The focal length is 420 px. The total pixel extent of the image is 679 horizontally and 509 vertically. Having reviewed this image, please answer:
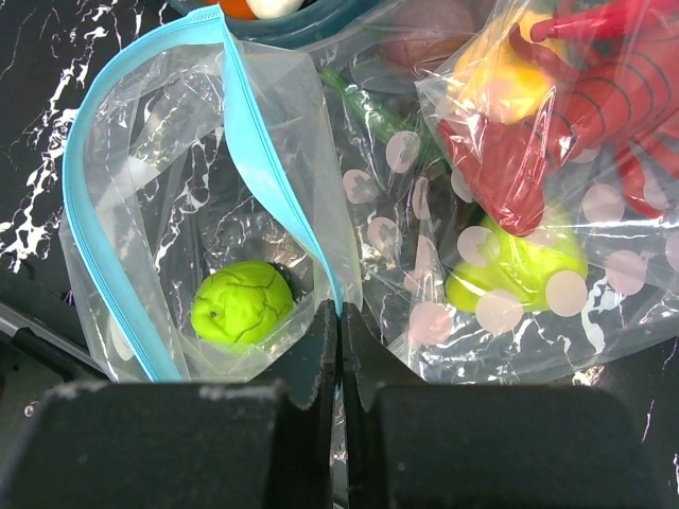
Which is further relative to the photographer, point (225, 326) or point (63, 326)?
point (63, 326)

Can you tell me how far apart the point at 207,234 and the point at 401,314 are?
172mm

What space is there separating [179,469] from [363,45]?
279 mm

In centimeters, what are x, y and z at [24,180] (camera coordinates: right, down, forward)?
(-29.2, -7.2, 37.5)

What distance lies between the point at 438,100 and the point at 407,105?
29mm

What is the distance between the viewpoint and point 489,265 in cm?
24.6

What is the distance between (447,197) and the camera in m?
0.253

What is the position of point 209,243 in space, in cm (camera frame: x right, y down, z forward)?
(-11.2, -1.3, 34.6)

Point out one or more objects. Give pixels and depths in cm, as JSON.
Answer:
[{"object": "dotted bag", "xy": [509, 276], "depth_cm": 24.2}]

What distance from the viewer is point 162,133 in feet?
1.122

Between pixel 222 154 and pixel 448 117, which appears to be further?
pixel 222 154

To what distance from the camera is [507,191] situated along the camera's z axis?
229 millimetres

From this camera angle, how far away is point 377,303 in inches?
12.54

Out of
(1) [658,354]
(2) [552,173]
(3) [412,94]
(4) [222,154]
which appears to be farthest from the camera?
(4) [222,154]

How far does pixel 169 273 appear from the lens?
0.350 meters

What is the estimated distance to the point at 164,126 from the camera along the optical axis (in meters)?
0.343

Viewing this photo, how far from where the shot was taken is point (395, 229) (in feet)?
0.856

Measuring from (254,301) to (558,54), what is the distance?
0.760 feet
